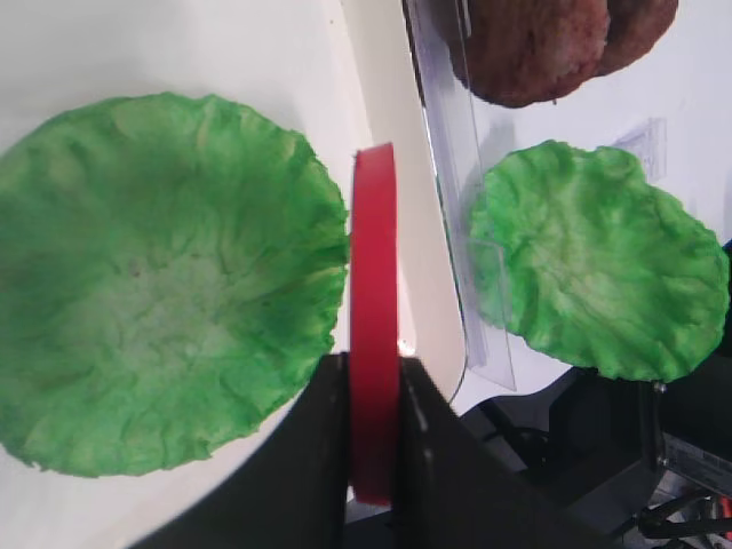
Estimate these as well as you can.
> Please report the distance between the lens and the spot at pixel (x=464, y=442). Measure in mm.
It's roughly 83 millimetres from the lens.
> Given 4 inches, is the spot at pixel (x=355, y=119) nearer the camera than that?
no
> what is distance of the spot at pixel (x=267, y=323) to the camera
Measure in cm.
Close to 19.7 centimetres.
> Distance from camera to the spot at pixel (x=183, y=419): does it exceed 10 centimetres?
yes
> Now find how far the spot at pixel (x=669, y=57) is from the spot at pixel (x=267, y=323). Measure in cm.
Looks like 29.2 centimetres.
